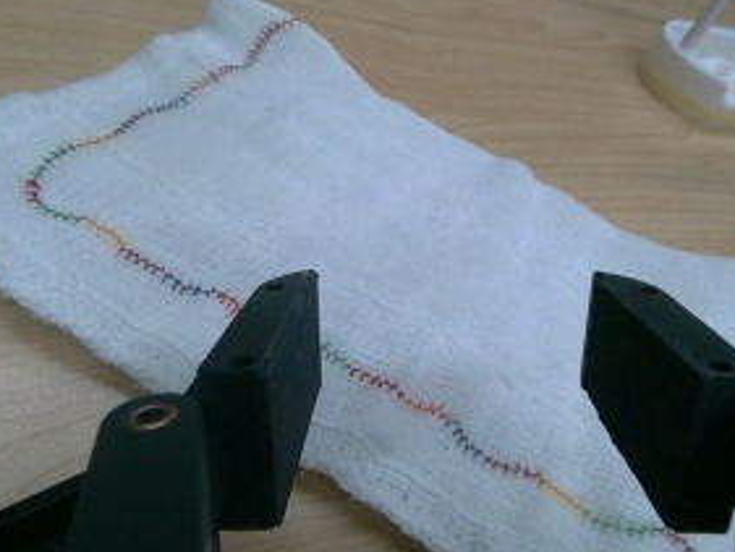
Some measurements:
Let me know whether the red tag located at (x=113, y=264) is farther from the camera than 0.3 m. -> The camera can't see the red tag from here.
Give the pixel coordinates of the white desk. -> This image doesn't seem to have a white desk in it.
Where in the image do you see the cloth, and how far from the camera (in metres)? -> (x=370, y=244), 0.18 m
Are the camera and the spot at (x=375, y=498) separated by more than 0.075 m? -> Yes
The spot at (x=145, y=234) is how far from the camera in metres? Answer in a sentence. -> The distance from the camera to the spot at (x=145, y=234) is 0.16 m.
